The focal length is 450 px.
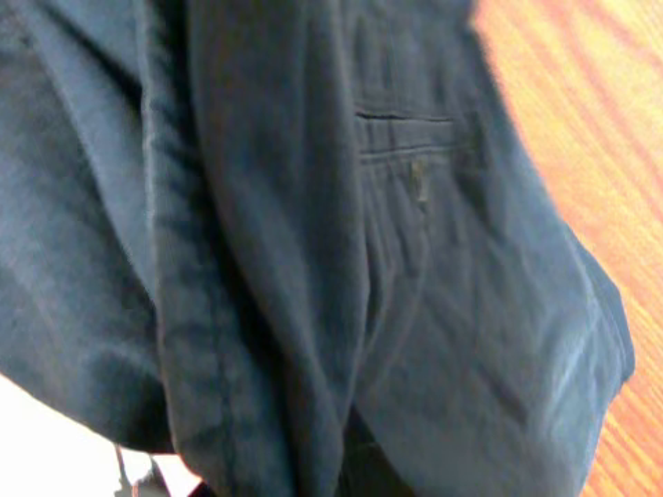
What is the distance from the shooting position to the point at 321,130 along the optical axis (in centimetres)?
23.4

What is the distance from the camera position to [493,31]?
0.987 feet

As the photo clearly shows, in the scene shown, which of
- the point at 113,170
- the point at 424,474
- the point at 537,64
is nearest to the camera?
the point at 113,170

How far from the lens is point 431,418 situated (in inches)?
10.50

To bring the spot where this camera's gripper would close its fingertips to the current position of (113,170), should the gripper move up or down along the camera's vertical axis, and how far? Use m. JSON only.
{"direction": "up", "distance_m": 0.072}

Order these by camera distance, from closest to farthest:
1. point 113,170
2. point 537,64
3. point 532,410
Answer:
point 113,170 < point 532,410 < point 537,64

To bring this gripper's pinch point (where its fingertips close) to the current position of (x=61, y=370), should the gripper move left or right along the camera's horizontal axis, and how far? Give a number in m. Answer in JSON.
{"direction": "left", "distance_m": 0.120}

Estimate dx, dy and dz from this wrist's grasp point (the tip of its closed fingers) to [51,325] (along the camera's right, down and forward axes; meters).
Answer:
(-0.124, 0.002, 0.105)

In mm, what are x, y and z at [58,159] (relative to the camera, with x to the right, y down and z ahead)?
(-134, -44, 211)

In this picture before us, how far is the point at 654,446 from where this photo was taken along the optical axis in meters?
0.315

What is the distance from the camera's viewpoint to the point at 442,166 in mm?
284

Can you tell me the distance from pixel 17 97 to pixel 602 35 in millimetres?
373

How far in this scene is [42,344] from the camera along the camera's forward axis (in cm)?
20.1

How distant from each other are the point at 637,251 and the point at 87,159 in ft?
1.156

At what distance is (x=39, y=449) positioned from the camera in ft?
0.673

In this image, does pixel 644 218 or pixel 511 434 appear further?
pixel 644 218

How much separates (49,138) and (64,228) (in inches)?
1.83

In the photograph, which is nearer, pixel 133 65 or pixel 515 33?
pixel 133 65

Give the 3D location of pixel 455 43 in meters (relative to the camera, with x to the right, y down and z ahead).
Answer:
(0.078, -0.131, 0.292)

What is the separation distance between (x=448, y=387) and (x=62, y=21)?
29.0 cm

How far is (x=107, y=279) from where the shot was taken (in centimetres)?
20.8

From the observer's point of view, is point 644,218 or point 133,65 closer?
point 133,65

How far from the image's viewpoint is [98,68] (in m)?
0.217

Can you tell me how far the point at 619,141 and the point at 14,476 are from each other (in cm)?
41.5

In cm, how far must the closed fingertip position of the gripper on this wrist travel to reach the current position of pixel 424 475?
20.4

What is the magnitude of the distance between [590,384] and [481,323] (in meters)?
0.091

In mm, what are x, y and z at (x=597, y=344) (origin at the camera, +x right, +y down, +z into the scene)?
(174, 63, 305)
